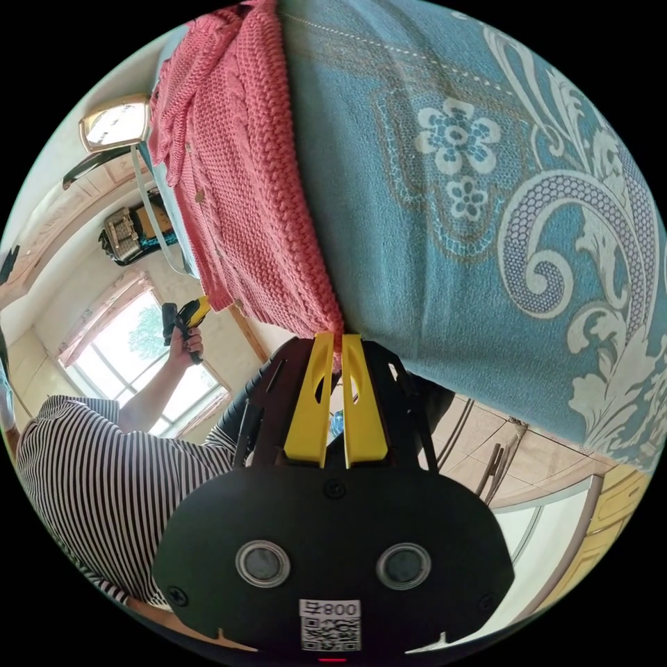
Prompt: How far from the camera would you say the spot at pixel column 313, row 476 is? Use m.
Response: In this image, the depth of the spot at pixel column 313, row 476 is roughly 0.047 m.

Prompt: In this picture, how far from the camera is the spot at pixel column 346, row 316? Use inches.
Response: The range from the camera to the spot at pixel column 346, row 316 is 6.9 in.

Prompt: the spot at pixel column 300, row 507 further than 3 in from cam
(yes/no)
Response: No.

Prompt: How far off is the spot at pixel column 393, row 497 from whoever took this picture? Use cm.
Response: The distance between the lens and the spot at pixel column 393, row 497 is 4.2 cm.

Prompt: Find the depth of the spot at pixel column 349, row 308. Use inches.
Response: Seen from the camera, the spot at pixel column 349, row 308 lies at a depth of 6.6 in.

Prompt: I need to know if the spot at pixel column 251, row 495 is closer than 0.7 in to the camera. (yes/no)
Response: No.

